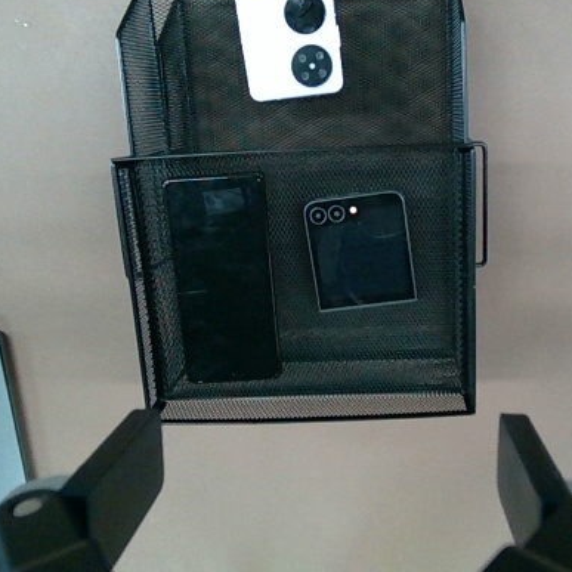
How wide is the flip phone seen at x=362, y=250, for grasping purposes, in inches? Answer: I'd put it at 2.7 in.
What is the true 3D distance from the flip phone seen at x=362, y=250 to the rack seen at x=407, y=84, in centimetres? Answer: Roughly 19.0 cm.
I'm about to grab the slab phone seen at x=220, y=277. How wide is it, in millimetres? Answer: Looks like 73 mm.
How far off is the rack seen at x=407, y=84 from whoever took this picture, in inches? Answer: 20.6 in or so.
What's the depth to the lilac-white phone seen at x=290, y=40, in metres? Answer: Maybe 0.435 m.
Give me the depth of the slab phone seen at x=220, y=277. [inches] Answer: I'd say 16.6 in.
